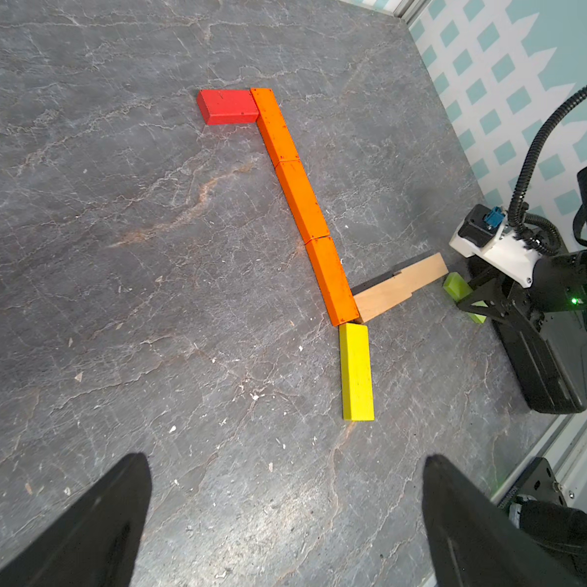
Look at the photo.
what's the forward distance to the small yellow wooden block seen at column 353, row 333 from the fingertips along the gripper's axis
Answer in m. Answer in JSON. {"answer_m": 0.22}
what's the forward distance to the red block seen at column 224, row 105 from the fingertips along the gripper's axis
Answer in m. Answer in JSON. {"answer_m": 0.33}
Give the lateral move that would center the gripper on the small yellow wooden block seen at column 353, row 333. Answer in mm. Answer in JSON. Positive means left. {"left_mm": -73}
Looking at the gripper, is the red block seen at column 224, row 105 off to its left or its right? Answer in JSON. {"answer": "left"}
